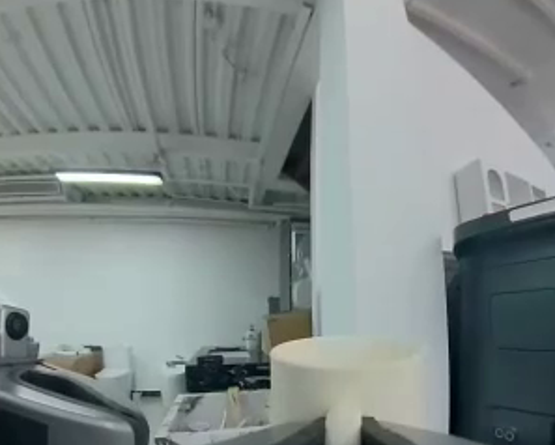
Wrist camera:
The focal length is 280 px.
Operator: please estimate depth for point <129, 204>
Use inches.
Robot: approximately 167.9 inches
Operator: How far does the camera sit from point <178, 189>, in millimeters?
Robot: approximately 4212 millimeters
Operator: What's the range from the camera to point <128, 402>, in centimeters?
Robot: approximately 12.8 centimeters
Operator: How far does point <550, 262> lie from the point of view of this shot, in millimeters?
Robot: approximately 371 millimeters
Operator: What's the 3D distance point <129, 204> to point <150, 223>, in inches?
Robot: approximately 16.6 inches
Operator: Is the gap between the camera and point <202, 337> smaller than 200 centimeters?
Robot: no
